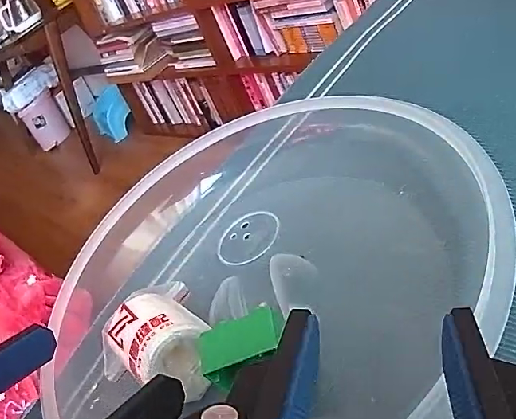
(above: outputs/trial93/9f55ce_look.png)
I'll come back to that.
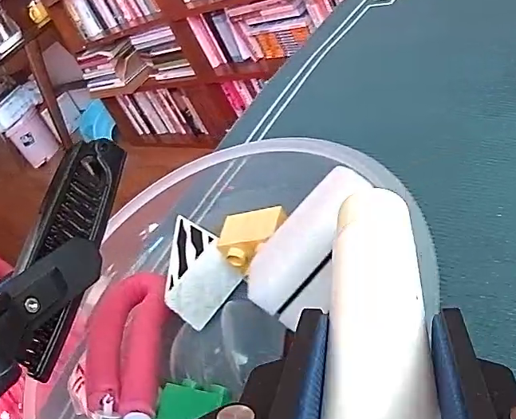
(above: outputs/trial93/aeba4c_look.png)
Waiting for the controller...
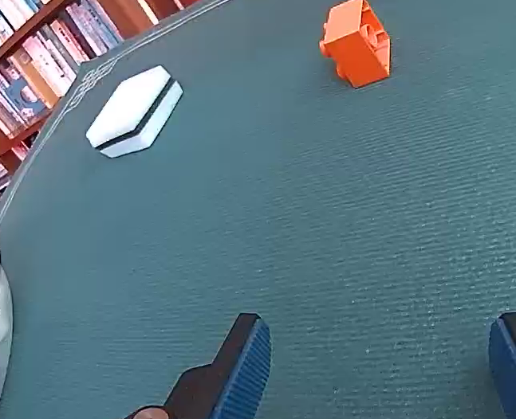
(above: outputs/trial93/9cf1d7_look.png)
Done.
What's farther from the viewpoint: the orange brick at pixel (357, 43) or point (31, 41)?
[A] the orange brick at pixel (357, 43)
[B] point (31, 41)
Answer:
B
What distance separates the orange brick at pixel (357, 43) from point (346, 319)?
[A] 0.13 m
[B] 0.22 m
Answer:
A
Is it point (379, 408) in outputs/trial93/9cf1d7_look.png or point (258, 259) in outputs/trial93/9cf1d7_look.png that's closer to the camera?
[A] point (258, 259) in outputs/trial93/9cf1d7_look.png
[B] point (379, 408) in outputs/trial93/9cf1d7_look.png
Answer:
B
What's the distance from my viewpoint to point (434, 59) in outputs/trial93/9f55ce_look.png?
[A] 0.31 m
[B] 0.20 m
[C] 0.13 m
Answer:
A
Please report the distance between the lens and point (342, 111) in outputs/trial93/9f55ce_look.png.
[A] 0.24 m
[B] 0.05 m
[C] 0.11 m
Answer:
A
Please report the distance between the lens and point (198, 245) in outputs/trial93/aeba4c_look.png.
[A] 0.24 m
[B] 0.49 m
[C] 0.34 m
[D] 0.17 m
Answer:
A
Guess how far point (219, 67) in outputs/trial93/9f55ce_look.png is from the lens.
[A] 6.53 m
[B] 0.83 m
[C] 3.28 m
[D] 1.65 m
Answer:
D
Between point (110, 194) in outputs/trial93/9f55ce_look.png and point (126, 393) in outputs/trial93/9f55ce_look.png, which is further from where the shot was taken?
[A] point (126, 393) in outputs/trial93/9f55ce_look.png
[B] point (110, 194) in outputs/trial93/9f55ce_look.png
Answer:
B
